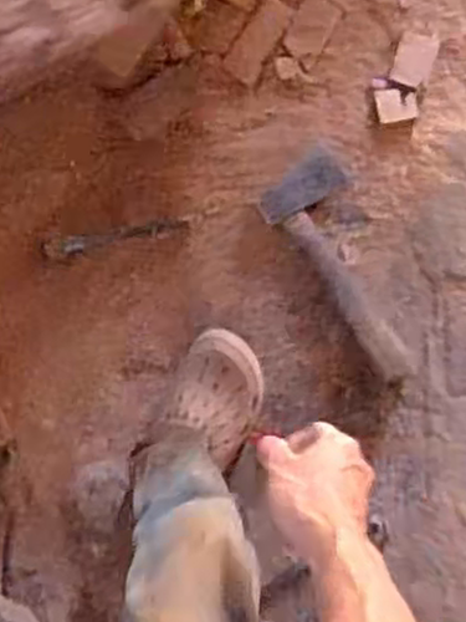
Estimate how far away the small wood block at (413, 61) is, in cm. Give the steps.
Endpoints: (423, 33), (405, 87)
True span ≈ 7.3 cm
Apparent span = √((423 − 405)² + (87 − 33)²) = 57 px
Focal length ≈ 920 px
Depth = focal length × true span ÷ apparent span = 920 × 7.3 ÷ 57 = 117.8 cm
